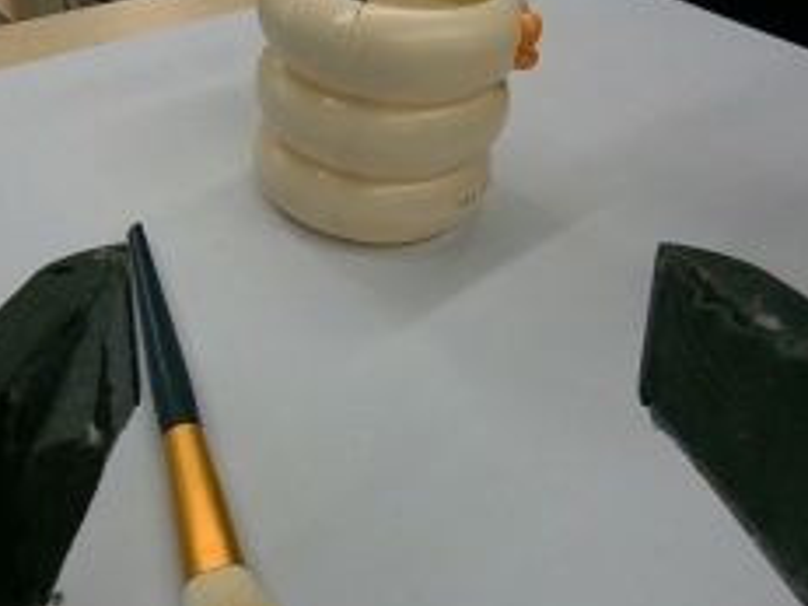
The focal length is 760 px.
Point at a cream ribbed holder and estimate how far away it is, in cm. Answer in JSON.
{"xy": [379, 71], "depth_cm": 25.8}
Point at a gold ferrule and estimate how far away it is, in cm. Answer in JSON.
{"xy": [204, 527], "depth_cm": 20.2}
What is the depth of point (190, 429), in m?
0.224
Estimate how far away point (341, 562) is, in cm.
20.6
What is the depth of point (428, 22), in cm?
25.2
